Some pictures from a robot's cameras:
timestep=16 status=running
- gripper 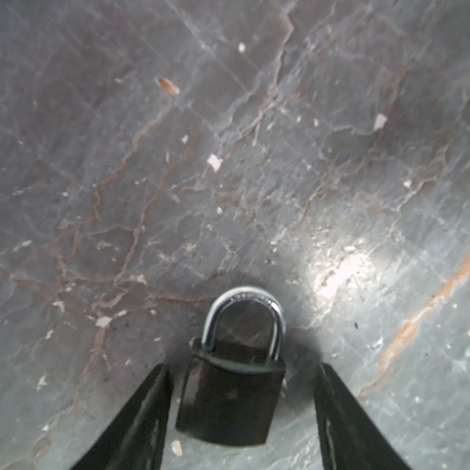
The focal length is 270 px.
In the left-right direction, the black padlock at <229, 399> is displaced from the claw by 0.3 centimeters left.
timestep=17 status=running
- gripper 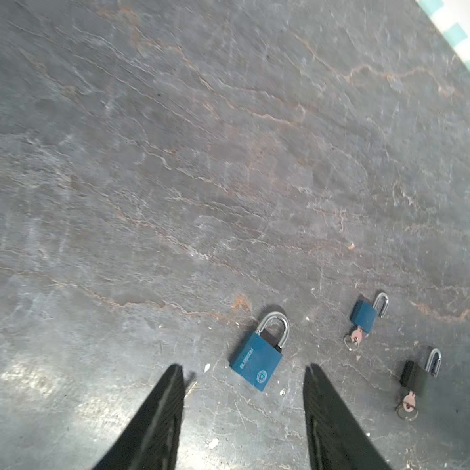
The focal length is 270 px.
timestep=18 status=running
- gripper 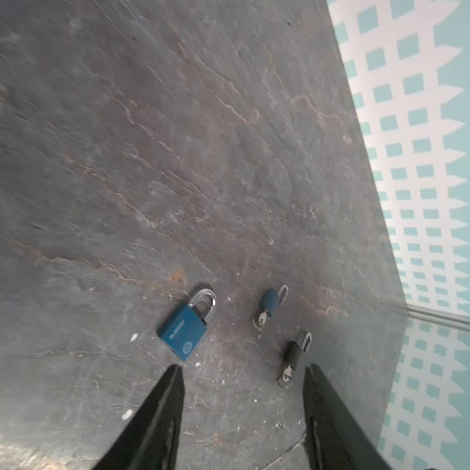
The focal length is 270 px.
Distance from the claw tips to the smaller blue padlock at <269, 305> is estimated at 24.6 centimeters.
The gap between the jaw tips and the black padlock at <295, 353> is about 32.0 centimeters.
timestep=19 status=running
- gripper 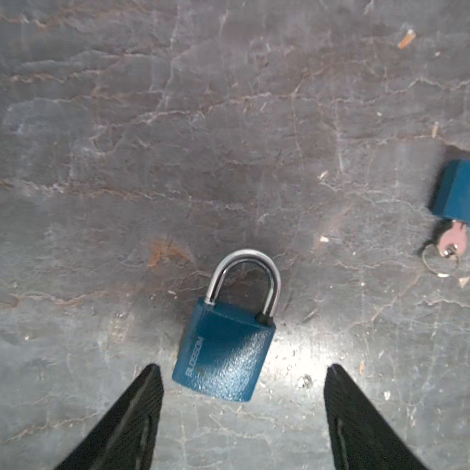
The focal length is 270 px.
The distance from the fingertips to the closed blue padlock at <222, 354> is 2.2 centimeters.
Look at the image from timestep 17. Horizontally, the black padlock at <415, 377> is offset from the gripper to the right.
